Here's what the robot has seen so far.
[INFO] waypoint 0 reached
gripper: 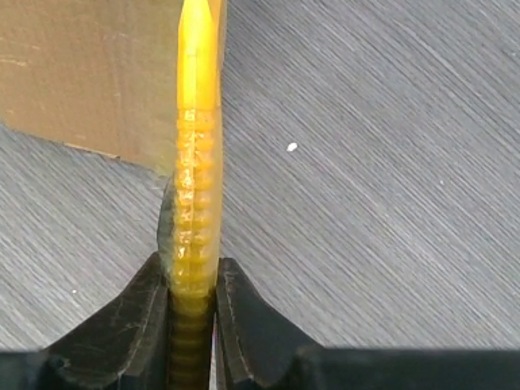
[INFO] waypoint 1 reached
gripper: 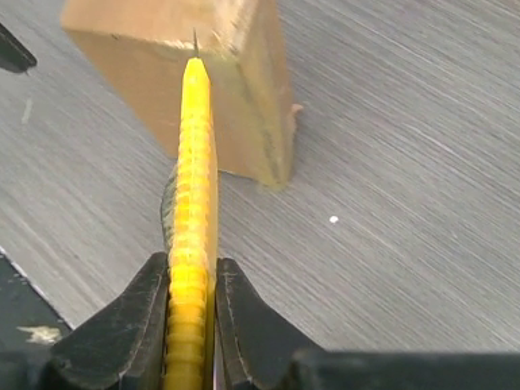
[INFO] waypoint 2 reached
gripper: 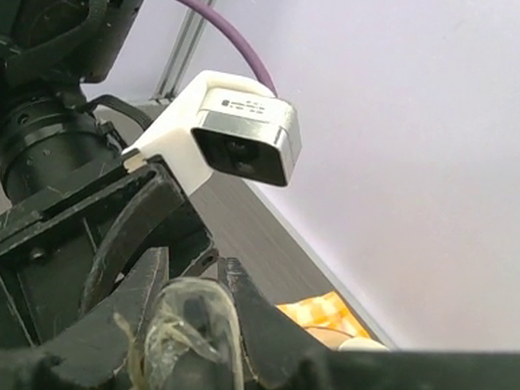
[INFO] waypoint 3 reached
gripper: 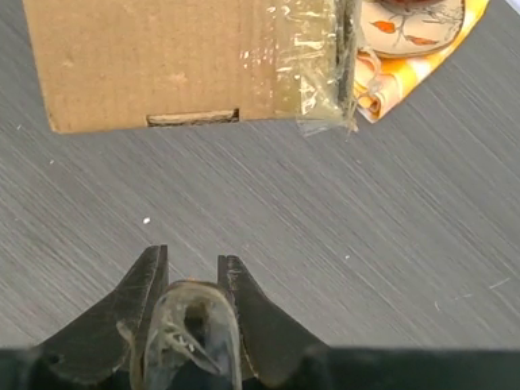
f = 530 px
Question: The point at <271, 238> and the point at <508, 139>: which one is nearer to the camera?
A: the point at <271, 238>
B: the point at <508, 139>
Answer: A

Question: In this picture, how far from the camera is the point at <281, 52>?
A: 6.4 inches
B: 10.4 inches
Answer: A

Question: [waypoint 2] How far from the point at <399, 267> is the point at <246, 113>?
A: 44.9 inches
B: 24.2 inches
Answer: B

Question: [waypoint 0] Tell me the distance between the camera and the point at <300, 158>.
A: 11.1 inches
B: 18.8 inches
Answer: A

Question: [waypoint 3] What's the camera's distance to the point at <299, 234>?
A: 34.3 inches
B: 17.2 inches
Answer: B

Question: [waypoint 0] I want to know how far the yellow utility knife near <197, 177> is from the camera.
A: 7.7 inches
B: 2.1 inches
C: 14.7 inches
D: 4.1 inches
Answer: D

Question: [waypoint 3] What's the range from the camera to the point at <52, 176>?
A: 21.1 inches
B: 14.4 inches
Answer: B

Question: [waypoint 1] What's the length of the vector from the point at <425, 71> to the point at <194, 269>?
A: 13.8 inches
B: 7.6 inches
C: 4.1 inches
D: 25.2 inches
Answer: A

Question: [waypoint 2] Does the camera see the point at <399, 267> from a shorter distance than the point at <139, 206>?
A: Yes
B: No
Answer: B

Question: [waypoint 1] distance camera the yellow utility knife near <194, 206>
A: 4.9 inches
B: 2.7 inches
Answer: A

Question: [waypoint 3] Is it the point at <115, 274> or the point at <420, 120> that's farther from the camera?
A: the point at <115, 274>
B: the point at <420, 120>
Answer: B

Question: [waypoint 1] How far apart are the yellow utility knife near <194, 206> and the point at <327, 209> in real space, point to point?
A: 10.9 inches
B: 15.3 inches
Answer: A

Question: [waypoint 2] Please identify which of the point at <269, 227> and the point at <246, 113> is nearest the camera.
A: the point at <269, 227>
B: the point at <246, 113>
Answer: B

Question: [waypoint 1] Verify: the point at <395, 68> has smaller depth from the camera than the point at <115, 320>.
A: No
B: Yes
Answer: A

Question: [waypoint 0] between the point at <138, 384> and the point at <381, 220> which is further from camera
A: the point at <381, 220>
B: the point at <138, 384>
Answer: A

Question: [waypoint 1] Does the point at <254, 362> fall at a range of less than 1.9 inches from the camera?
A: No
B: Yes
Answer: A

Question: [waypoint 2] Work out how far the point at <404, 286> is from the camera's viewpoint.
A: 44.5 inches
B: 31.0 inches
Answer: B

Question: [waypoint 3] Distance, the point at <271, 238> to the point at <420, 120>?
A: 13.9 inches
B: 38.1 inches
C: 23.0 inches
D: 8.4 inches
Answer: D

